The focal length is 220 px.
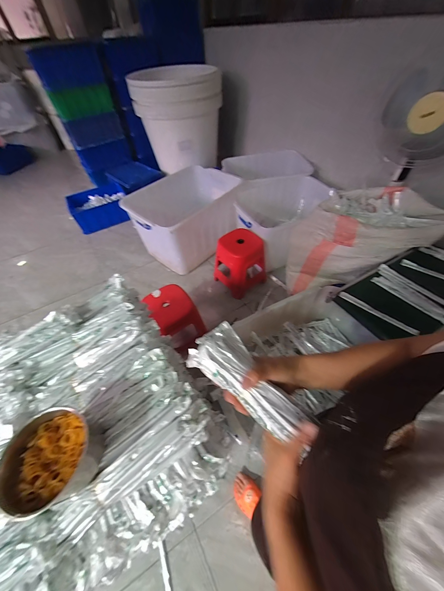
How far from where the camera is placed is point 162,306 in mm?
1156

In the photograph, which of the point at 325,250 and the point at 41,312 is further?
the point at 41,312

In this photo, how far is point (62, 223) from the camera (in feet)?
6.99

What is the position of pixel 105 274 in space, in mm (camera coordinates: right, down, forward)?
(-902, -161, 1712)

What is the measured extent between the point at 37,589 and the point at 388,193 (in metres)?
1.52

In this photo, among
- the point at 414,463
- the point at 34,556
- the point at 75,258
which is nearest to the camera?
the point at 414,463

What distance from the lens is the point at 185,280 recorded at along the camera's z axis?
1.59 meters

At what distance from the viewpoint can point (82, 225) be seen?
1985 mm

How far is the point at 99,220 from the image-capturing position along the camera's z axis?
6.544 feet

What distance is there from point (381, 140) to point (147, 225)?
127.1cm

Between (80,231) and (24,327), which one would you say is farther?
(80,231)

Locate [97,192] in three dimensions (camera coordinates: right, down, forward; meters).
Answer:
(-1.195, -0.996, 2.126)

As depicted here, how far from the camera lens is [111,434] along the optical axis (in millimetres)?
406

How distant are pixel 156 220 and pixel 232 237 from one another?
651mm

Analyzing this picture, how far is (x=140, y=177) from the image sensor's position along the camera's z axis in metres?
2.22

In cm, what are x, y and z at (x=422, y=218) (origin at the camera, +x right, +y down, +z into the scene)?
(83.1, -32.0, 91.3)

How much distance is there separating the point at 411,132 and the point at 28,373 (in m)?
1.57

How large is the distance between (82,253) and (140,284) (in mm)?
600

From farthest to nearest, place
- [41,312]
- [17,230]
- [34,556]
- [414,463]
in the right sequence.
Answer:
[17,230] → [41,312] → [34,556] → [414,463]

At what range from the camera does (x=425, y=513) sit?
141mm

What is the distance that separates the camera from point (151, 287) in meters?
1.62

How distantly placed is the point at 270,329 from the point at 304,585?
904 millimetres

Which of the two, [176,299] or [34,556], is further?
[176,299]
